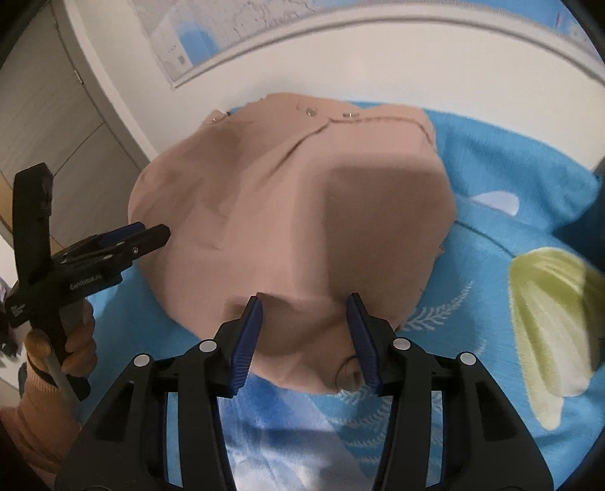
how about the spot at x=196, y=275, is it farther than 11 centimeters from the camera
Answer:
Yes.
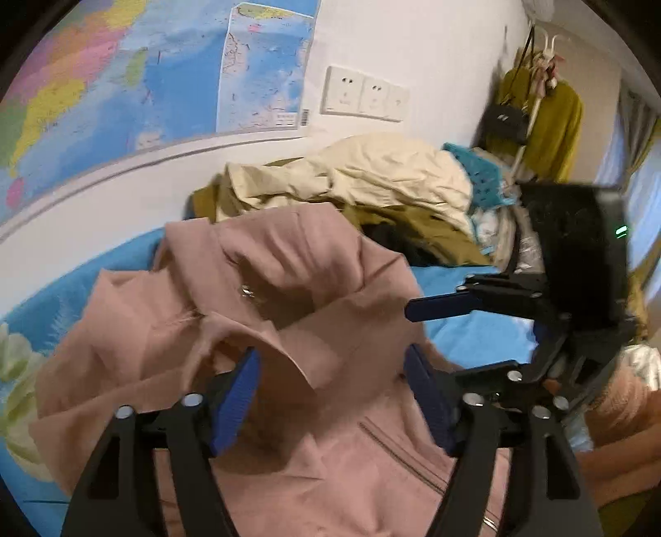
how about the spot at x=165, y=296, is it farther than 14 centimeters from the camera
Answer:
Yes.
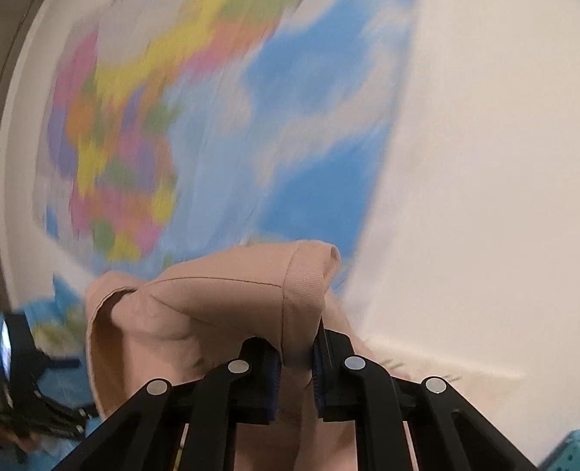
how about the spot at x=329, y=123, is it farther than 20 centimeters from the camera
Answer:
Yes.
